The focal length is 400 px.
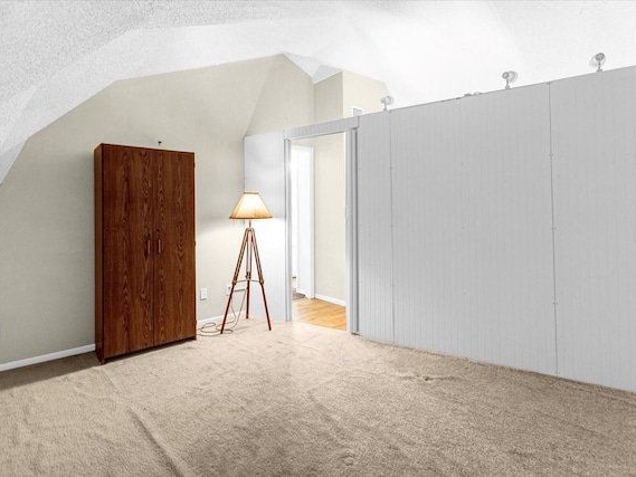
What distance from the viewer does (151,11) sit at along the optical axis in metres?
1.16

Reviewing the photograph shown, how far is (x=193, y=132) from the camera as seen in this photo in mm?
4123

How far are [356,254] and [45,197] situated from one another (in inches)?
105

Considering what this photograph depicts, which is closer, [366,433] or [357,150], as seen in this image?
[366,433]

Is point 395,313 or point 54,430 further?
point 395,313

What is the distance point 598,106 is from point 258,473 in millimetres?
2952

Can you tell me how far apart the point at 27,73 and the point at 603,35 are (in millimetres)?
3267

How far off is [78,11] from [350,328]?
11.2 feet

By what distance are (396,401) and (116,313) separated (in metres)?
2.26

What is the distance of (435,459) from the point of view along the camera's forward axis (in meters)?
1.88

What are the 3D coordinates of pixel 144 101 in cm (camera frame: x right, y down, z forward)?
(-164, -130, 375)

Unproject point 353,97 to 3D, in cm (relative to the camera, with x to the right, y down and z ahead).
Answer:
(47, -184, 520)

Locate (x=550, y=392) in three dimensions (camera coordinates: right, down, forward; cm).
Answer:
(149, 99, 255)

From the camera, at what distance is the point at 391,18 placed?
3.26 m

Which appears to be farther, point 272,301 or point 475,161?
point 272,301

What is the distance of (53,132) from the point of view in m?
3.19

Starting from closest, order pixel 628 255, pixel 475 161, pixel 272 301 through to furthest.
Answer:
pixel 628 255
pixel 475 161
pixel 272 301

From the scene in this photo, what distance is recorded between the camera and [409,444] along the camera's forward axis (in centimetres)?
201

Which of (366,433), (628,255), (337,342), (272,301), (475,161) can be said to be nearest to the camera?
(366,433)

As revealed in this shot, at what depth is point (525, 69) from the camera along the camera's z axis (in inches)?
128

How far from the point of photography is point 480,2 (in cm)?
279

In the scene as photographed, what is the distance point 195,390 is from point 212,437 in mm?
628

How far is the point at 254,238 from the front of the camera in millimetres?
4208
